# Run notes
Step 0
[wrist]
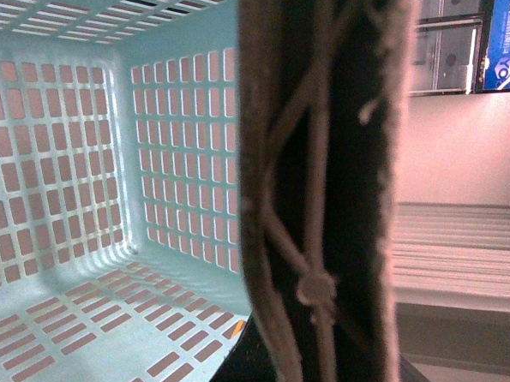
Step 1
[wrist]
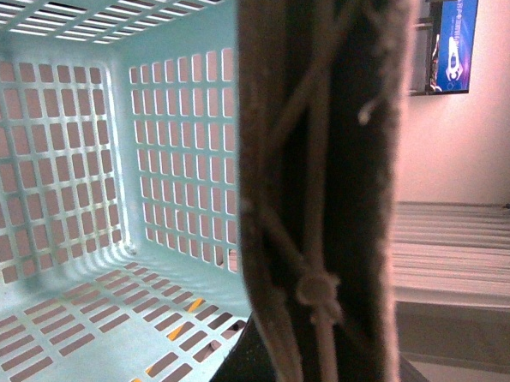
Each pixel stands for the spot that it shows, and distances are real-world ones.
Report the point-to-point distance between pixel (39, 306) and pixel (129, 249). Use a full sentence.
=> The real-world distance between pixel (39, 306) and pixel (129, 249) is approximately 0.097 m.
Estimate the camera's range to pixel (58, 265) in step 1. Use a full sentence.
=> By my estimate, pixel (58, 265) in step 1 is 0.302 m from the camera.
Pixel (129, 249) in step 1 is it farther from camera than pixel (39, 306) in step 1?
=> yes
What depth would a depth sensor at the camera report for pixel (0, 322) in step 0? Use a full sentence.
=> The camera is separated from pixel (0, 322) in step 0 by 0.265 m.
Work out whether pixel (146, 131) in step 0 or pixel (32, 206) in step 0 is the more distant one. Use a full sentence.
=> Seen from the camera, of pixel (146, 131) in step 0 and pixel (32, 206) in step 0 the further one is pixel (146, 131) in step 0.
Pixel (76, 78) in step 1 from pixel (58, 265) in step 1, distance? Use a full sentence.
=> A string stretched from pixel (76, 78) in step 1 to pixel (58, 265) in step 1 would measure 0.163 m.
